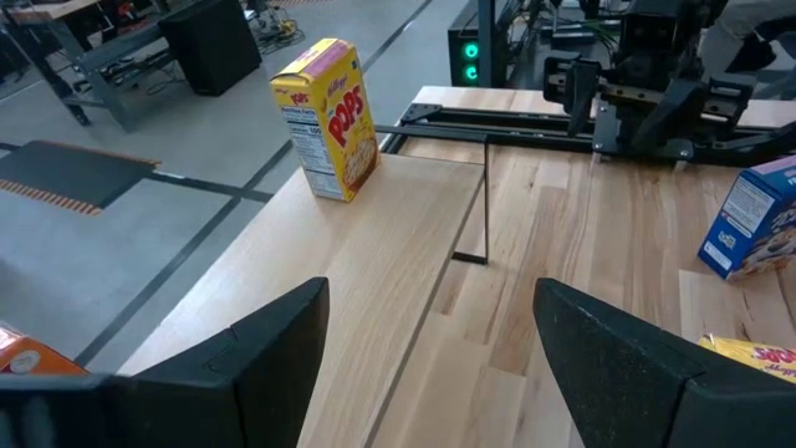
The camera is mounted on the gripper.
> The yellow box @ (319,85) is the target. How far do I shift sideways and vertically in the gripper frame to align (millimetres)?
74 mm left, 52 mm up.
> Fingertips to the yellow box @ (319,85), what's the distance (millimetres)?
252 mm.
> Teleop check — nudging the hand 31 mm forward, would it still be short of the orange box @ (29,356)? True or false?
True.
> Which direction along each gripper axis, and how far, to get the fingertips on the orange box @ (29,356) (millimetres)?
169 mm left, 55 mm down, 45 mm forward.
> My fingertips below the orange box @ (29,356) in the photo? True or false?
False.
